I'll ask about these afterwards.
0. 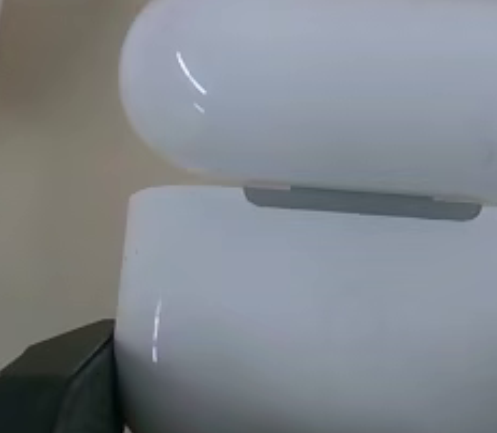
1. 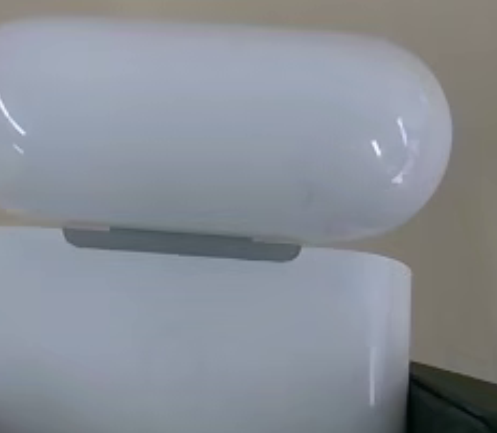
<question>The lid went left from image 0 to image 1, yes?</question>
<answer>yes</answer>
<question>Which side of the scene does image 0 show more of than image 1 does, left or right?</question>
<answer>left</answer>
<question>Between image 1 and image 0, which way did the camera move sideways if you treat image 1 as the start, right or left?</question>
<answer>left</answer>
